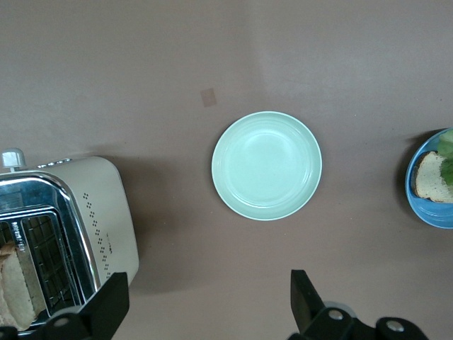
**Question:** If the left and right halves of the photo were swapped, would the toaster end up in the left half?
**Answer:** No

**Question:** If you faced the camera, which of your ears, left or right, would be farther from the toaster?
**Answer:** Left

